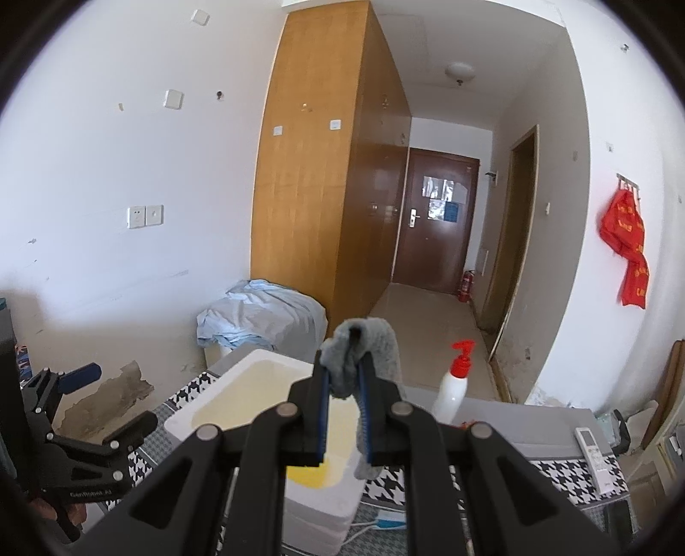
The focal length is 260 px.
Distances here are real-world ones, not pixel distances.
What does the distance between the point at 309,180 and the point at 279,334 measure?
81.7 cm

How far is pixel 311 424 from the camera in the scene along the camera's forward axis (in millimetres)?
69

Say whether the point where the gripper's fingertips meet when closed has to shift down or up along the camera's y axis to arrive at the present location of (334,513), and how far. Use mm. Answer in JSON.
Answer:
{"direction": "down", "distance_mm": 113}

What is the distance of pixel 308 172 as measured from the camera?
1305mm

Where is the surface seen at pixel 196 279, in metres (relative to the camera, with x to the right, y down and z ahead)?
(-0.738, -0.057, 1.174)

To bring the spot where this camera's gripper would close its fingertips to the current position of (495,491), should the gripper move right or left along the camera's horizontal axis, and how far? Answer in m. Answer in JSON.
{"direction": "right", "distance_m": 0.034}

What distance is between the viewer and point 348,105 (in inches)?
44.44

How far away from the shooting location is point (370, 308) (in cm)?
273.4

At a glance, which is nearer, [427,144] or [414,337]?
[414,337]

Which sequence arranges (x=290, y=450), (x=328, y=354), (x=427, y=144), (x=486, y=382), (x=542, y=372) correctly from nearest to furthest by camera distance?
(x=290, y=450), (x=328, y=354), (x=542, y=372), (x=486, y=382), (x=427, y=144)

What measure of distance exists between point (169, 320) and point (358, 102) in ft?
4.845

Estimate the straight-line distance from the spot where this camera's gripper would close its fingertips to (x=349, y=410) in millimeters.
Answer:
172

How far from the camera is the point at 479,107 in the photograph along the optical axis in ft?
7.203

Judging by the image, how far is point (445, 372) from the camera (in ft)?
5.904

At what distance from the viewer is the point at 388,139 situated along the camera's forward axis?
1.959 m

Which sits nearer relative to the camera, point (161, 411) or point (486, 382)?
point (161, 411)

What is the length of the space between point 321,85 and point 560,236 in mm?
1587

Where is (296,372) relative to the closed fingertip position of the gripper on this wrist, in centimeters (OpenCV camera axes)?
(-5.6, 5.9, 16.6)

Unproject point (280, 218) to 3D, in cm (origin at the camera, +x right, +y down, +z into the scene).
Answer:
(-35.8, -41.5, 143.7)

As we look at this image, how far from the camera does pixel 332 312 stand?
1.518 m

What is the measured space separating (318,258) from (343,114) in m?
0.813

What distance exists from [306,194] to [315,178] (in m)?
0.098

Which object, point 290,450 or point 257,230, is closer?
point 290,450

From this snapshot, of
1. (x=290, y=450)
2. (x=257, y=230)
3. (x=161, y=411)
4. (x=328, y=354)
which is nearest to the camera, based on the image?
(x=290, y=450)

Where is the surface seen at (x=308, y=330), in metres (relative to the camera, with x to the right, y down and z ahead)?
(-0.180, 0.203, 1.330)

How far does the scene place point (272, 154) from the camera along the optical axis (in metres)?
1.335

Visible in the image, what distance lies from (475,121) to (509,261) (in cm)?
201.0
